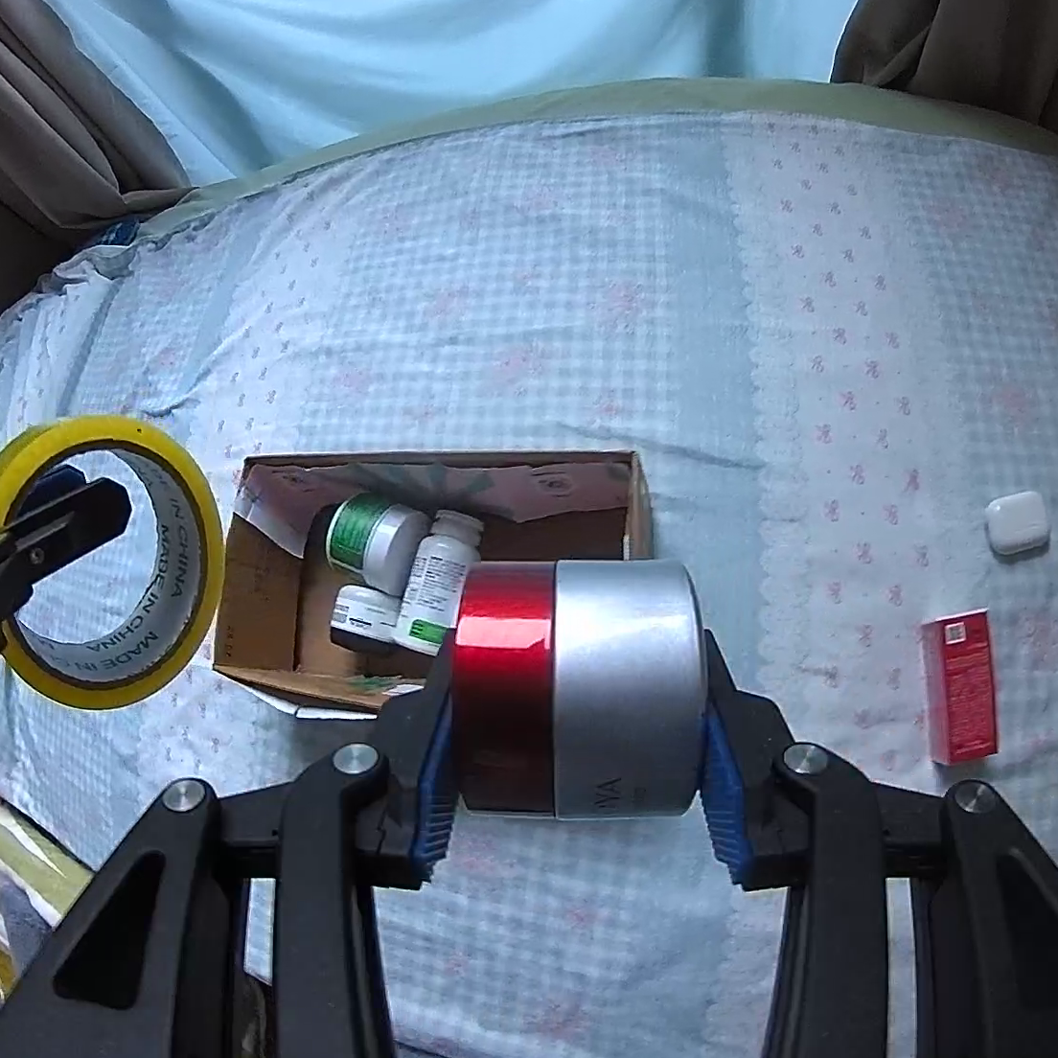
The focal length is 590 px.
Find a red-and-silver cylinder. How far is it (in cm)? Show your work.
Location: (581, 662)
Opposite edges: (453, 689), (705, 689)
Apparent size = 705 - 453 = 252 px
True size ≈ 3.7 cm
Distance from the camera = focal length · true size / apparent size = 590 · 3.7 / 252 = 8.7 cm
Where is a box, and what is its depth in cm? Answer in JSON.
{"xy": [958, 657], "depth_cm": 31.7}
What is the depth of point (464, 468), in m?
0.376
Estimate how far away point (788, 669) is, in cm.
37.9
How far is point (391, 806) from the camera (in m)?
0.070
